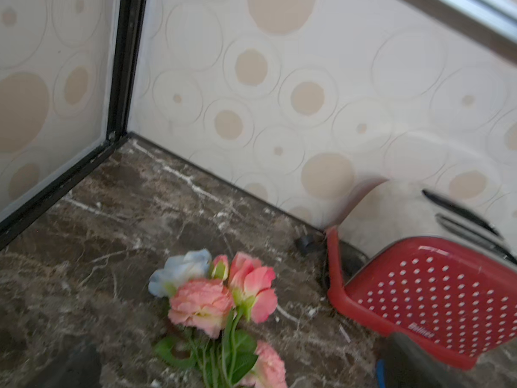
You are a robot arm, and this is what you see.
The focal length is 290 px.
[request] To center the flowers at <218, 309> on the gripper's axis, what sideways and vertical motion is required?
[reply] In the gripper frame, pointing the fingers straight at the flowers at <218, 309> calls for a shift of 2.4 centimetres to the left and 17.0 centimetres down.
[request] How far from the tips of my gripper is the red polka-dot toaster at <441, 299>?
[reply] Estimated at 43.2 centimetres.
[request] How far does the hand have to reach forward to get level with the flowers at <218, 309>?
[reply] I'd say 16.7 centimetres.
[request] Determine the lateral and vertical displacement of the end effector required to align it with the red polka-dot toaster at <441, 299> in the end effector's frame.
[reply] It's 28.5 centimetres to the right and 22.7 centimetres down.
